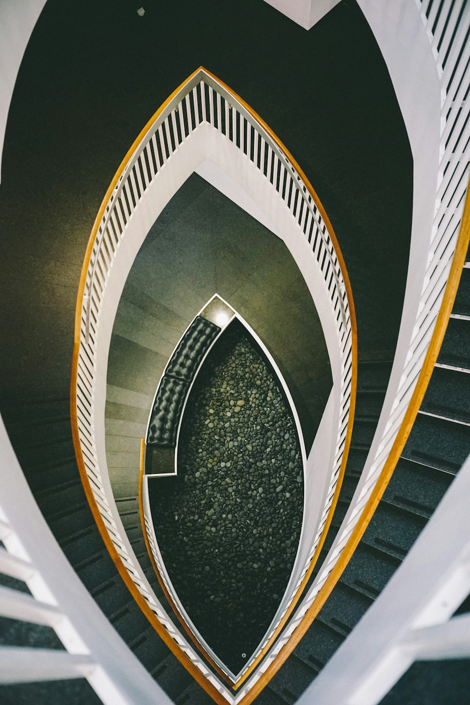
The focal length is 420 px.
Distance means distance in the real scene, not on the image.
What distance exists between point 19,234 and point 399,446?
5.62 metres

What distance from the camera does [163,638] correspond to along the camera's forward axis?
3.64 meters

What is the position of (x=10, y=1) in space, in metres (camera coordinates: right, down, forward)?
(-3.10, -4.83, 5.85)

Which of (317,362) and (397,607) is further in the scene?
(317,362)

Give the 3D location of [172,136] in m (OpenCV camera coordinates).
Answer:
(-0.88, -3.02, 5.94)

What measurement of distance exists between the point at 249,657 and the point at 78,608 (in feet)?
13.6

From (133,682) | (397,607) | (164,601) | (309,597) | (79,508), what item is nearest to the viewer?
(397,607)

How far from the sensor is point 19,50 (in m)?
6.34

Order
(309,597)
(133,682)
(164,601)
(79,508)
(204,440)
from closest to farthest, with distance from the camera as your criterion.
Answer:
(133,682) → (309,597) → (79,508) → (164,601) → (204,440)

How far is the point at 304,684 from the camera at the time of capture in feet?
11.0

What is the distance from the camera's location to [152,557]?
5695 millimetres

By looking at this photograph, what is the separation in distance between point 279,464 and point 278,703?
10.3 feet

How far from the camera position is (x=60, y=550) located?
3365 millimetres

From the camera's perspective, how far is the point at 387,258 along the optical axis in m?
5.65

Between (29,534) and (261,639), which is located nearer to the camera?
(29,534)

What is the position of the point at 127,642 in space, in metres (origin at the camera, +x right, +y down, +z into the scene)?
(-0.96, 2.57, 3.76)

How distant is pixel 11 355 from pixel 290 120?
17.1ft

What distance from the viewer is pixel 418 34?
3873 mm

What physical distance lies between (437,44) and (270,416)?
473 centimetres

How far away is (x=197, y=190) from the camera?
690cm

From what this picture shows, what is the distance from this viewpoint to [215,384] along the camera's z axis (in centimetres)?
664

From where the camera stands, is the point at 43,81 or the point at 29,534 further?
the point at 43,81

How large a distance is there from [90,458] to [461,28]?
511 centimetres
